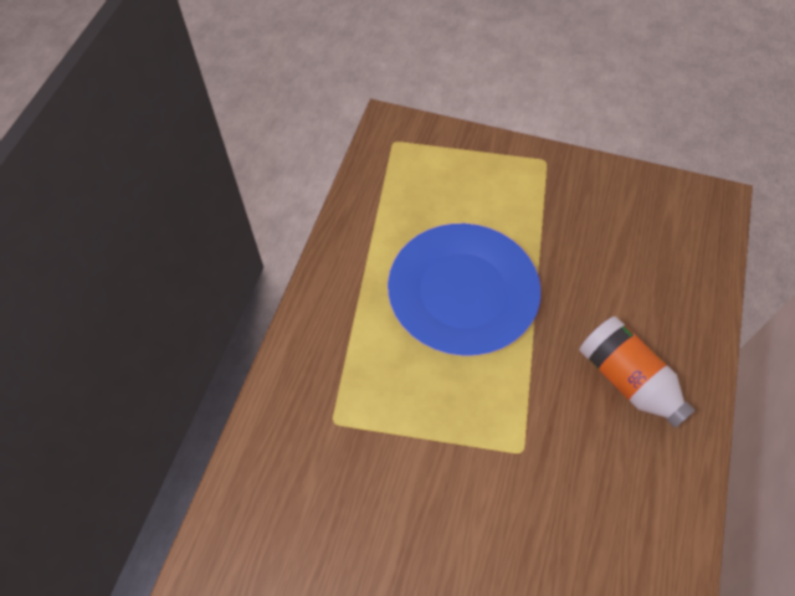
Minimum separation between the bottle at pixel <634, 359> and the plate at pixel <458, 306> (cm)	6.5
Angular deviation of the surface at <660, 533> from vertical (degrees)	90
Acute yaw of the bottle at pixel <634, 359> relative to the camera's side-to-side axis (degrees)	52
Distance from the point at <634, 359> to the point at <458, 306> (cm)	21.8
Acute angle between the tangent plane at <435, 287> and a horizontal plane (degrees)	0
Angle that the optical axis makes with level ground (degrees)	61
